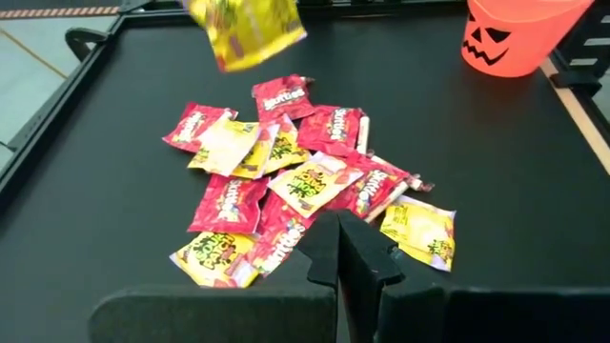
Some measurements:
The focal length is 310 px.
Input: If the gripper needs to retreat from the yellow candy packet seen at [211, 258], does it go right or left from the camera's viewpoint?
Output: right
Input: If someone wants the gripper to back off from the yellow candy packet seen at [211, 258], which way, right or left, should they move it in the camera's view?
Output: right
